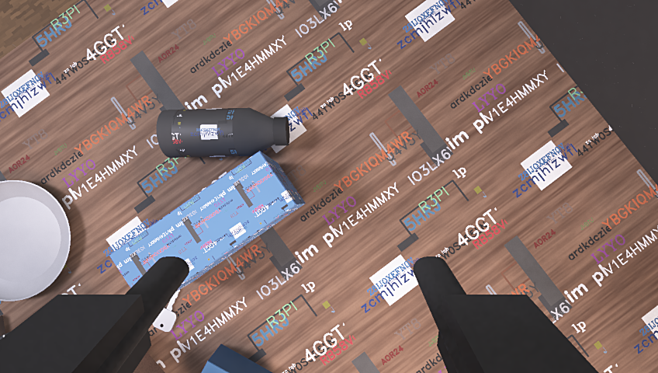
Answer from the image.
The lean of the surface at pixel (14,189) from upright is 67 degrees.
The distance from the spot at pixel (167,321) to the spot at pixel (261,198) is 20.3 cm.
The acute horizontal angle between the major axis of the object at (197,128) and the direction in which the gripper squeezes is 1 degree.
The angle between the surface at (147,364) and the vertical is 0 degrees.
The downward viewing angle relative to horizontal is 88 degrees.
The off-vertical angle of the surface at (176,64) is 90 degrees.
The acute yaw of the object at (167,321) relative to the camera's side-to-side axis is 66 degrees.
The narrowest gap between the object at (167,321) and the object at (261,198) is 1.4 cm.
